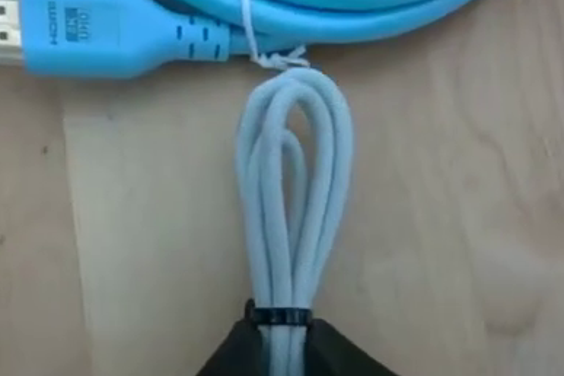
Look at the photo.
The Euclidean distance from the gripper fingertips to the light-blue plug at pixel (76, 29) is 3.2 inches.
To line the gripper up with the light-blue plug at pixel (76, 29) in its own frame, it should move 1.8 inches to the left and 2.6 inches up.
